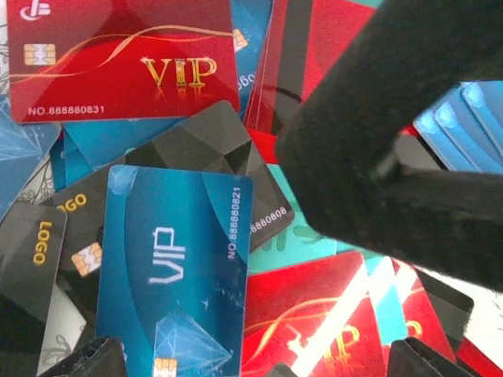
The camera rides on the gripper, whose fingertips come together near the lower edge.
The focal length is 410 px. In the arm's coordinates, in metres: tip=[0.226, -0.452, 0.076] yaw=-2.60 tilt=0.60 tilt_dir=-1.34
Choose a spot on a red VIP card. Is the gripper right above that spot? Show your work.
Red VIP card: pixel (124, 53)
Going straight down, the gripper lands at: (227, 326)
Error right in the picture ~ -0.040 m
Error up in the picture ~ 0.104 m
Picture right, in the arm's axes = (cos(yaw), sin(yaw)) = (cos(-2.60), sin(-2.60)) = (-0.857, -0.516)
Picture up, in the arm's axes = (-sin(yaw), cos(yaw)) = (0.516, -0.857)
Move = error right * picture right + error up * picture up = -0.040 * (-0.857, -0.516) + 0.104 * (0.516, -0.857) = (0.088, -0.068) m
New position = tip + move = (0.226, -0.452) + (0.088, -0.068) = (0.314, -0.520) m
Distance to move = sqrt(0.088**2 + (-0.068)**2) = 0.111 m
Lined up (within 0.02 m)? 0.111 >= 0.02, so no
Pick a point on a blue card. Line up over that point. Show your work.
Blue card: pixel (178, 212)
Going straight down, the gripper lands at: (227, 326)
Error right in the picture ~ -0.018 m
Error up in the picture ~ 0.042 m
Picture right, in the arm's axes = (cos(yaw), sin(yaw)) = (cos(-2.60), sin(-2.60)) = (-0.857, -0.516)
Picture up, in the arm's axes = (-sin(yaw), cos(yaw)) = (0.516, -0.857)
Move = error right * picture right + error up * picture up = -0.018 * (-0.857, -0.516) + 0.042 * (0.516, -0.857) = (0.037, -0.027) m
New position = tip + move = (0.226, -0.452) + (0.037, -0.027) = (0.263, -0.479) m
Distance to move = sqrt(0.037**2 + (-0.027)**2) = 0.046 m
Already lined up (within 0.02 m)? 0.046 >= 0.02, so no
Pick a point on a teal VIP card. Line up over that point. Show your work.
Teal VIP card: pixel (300, 244)
Going straight down, the gripper lands at: (227, 326)
Error right in the picture ~ 0.030 m
Error up in the picture ~ 0.031 m
Picture right, in the arm's axes = (cos(yaw), sin(yaw)) = (cos(-2.60), sin(-2.60)) = (-0.857, -0.516)
Picture up, in the arm's axes = (-sin(yaw), cos(yaw)) = (0.516, -0.857)
Move = error right * picture right + error up * picture up = 0.030 * (-0.857, -0.516) + 0.031 * (0.516, -0.857) = (-0.010, -0.042) m
New position = tip + move = (0.226, -0.452) + (-0.010, -0.042) = (0.216, -0.494) m
Distance to move = sqrt((-0.010)**2 + (-0.042)**2) = 0.043 m
Already lined up (within 0.02 m)? 0.043 >= 0.02, so no
